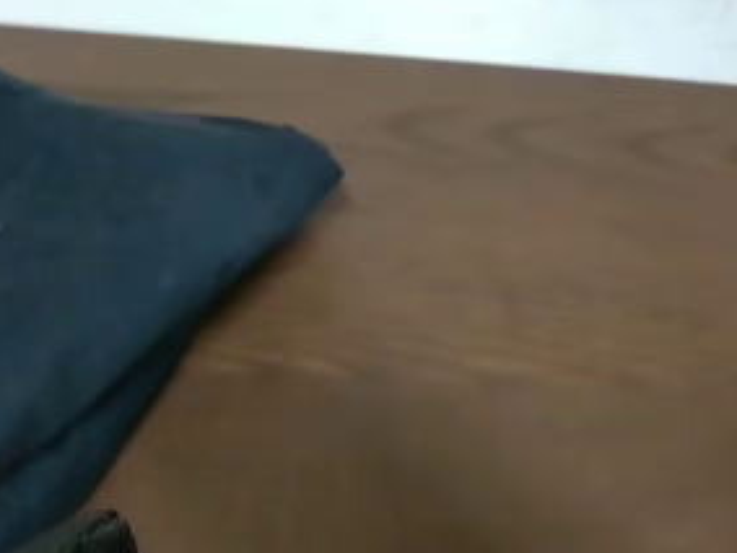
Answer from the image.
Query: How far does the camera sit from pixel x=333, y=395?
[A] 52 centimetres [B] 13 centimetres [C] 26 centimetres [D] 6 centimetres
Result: [A]
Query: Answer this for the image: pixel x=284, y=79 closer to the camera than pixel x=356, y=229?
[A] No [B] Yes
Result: [A]
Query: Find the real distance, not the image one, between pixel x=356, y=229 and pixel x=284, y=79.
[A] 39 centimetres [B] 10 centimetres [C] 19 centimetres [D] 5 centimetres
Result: [C]
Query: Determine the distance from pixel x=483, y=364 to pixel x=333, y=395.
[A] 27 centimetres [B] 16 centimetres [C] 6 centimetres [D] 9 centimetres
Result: [D]
